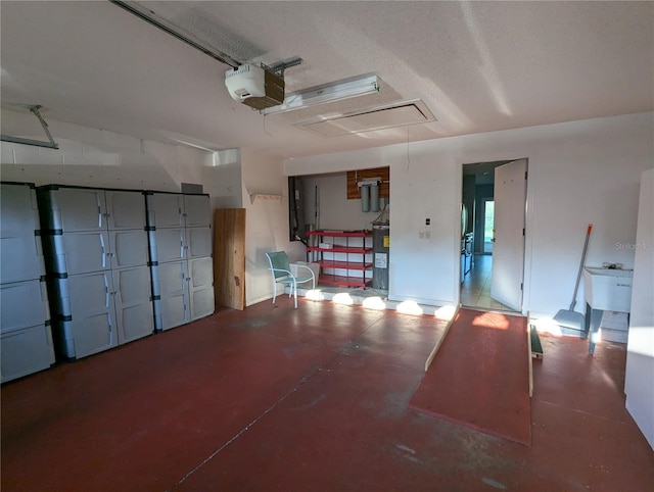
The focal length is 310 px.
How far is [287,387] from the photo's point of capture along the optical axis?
8.69 feet

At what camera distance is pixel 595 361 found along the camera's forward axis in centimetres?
301

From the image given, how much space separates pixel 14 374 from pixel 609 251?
20.3ft

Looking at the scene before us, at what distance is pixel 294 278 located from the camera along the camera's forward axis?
5031mm

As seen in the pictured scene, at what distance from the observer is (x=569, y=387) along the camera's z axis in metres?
2.59

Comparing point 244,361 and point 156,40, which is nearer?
point 156,40

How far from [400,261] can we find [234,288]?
2675 mm

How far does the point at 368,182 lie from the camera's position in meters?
5.73

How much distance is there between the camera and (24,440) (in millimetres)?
2084

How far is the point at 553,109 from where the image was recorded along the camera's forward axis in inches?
126

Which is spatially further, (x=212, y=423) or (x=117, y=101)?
(x=117, y=101)

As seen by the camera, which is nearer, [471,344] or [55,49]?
[55,49]

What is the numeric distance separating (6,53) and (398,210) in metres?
4.32

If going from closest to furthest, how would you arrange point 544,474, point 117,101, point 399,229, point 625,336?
point 544,474
point 117,101
point 625,336
point 399,229

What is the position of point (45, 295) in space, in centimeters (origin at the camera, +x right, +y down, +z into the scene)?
(-272, 48, 300)

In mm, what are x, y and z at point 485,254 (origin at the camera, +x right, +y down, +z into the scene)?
(5361, 293, 10469)

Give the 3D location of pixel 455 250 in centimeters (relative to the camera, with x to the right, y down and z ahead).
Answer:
(184, 7, 445)

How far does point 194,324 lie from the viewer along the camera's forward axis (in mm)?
4312

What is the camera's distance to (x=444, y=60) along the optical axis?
7.20 feet

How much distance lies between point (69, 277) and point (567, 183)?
5598 millimetres

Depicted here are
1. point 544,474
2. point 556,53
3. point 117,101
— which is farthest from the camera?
point 117,101

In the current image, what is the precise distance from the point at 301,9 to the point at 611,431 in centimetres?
324

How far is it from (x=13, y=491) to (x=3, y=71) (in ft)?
9.12
